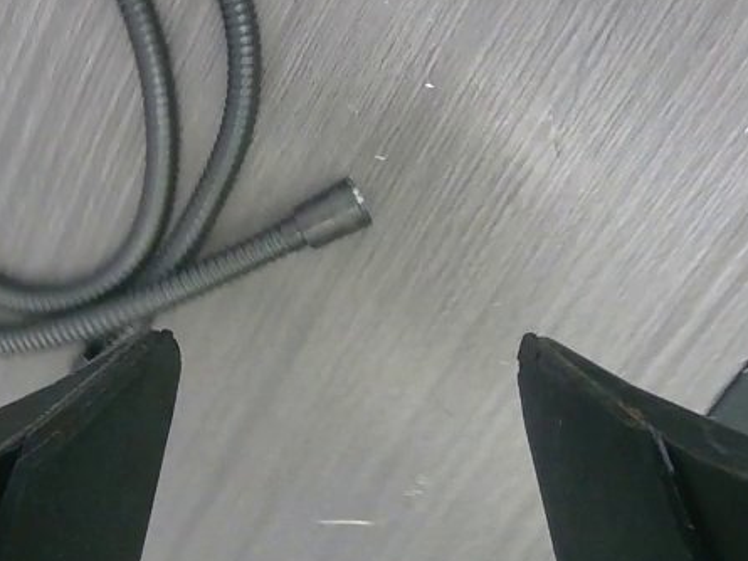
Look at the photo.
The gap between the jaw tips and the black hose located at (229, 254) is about 126 mm.
